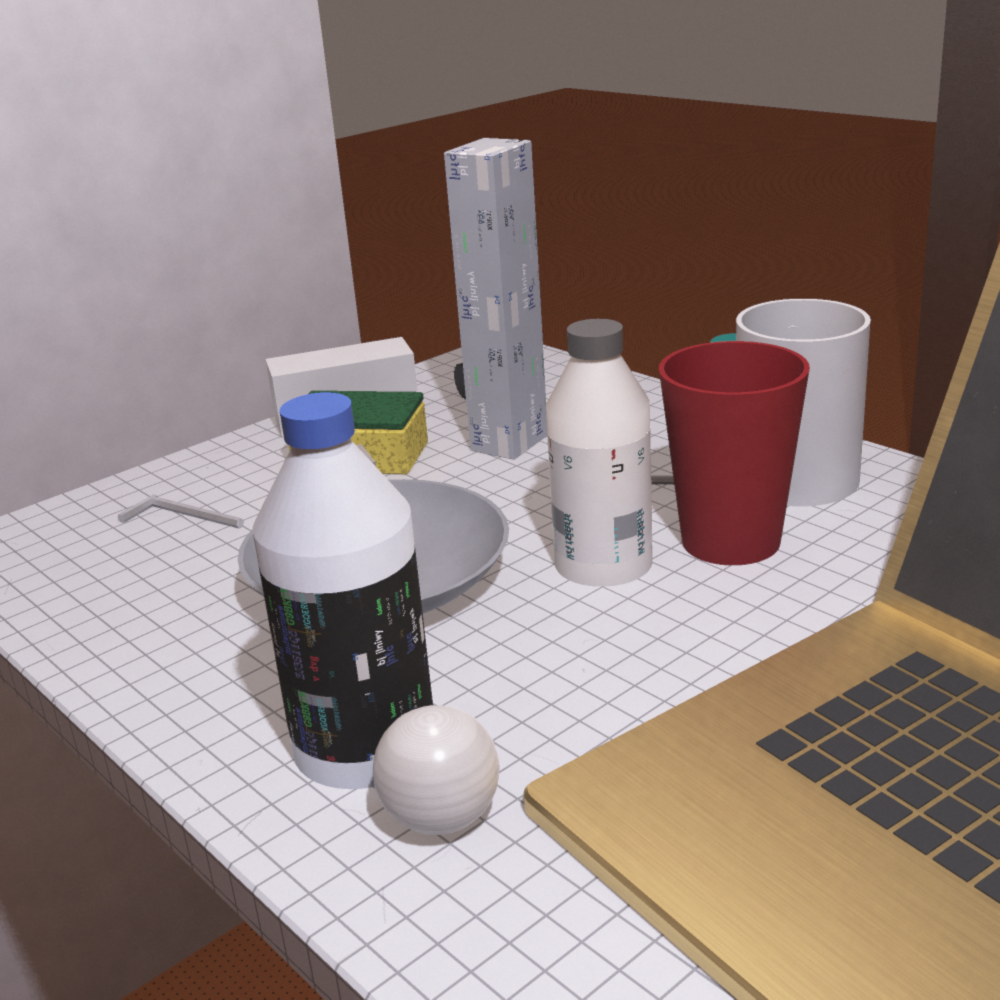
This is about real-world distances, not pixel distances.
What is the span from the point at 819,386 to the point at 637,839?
343mm

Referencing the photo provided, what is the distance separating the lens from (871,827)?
0.508 m

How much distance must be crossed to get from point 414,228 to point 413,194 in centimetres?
51.7

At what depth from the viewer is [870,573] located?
2.323ft

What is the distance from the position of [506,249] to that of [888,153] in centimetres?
440.9

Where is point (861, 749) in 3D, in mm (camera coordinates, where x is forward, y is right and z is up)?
(551, 159, -110)

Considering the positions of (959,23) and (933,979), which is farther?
(959,23)

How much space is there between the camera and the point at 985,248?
2133 millimetres

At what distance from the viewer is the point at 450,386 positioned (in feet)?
3.323

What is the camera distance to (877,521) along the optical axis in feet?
2.499

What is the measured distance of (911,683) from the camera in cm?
59.2

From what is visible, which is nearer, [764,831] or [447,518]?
[764,831]

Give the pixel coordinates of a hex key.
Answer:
(181, 510)

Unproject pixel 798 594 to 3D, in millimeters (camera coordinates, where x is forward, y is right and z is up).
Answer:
(694, 166, -52)

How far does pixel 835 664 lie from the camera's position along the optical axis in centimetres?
61.1

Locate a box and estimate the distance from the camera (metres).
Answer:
(498, 293), 0.825 metres

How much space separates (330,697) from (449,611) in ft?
0.535

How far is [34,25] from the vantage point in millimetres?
1010

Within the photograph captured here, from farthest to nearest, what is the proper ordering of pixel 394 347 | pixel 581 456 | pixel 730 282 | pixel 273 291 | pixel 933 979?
pixel 730 282
pixel 273 291
pixel 394 347
pixel 581 456
pixel 933 979
